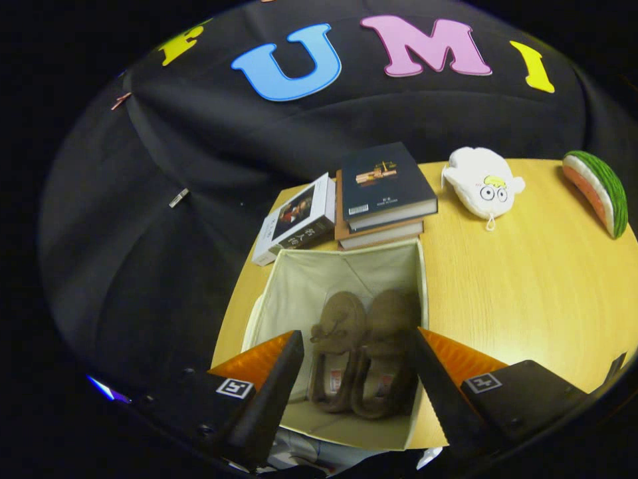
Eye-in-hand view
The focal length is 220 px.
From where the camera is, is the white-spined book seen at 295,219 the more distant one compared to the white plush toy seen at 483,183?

Yes

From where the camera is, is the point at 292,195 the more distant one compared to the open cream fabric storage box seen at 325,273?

Yes

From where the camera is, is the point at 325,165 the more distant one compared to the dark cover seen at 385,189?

Yes

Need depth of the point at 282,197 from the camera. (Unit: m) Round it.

~0.84 metres

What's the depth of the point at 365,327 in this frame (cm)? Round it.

~33 centimetres

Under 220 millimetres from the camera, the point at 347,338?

No

